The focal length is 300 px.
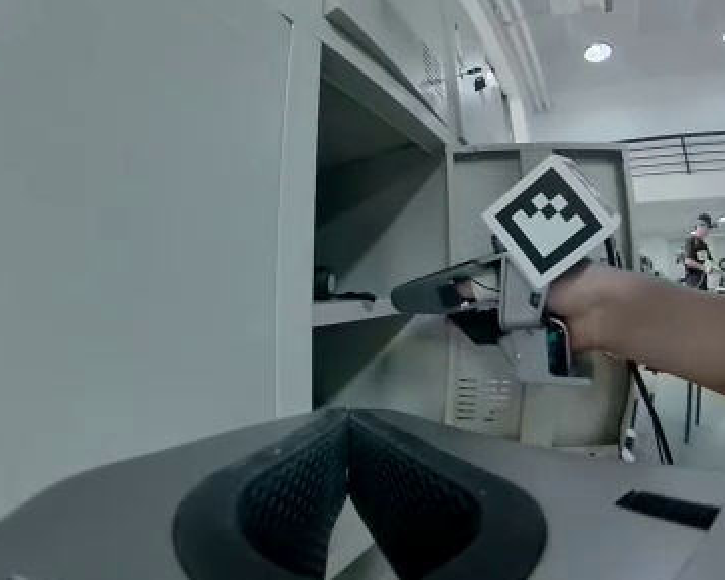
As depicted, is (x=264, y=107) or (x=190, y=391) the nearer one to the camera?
(x=190, y=391)

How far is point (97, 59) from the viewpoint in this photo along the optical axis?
2.87 inches

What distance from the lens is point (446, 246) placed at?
16.39 inches

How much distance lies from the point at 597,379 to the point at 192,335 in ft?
1.543

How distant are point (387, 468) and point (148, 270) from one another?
0.114 meters

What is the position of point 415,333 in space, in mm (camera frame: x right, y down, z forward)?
(79, 65, 448)

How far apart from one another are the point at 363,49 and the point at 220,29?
6.45 inches

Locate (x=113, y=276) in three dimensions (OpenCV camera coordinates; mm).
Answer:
(-92, -4, 93)

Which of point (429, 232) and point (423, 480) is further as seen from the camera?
point (429, 232)

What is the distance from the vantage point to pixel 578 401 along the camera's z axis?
36.1cm

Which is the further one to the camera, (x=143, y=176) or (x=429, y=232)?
(x=429, y=232)

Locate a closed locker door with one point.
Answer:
(23, 222)

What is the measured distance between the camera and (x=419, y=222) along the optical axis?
17.32 inches

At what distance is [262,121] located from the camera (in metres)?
0.155

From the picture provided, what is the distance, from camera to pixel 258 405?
6.31 inches

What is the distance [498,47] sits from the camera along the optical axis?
11.791 feet

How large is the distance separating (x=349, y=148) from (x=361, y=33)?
0.236 meters

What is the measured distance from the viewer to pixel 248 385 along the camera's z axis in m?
0.155
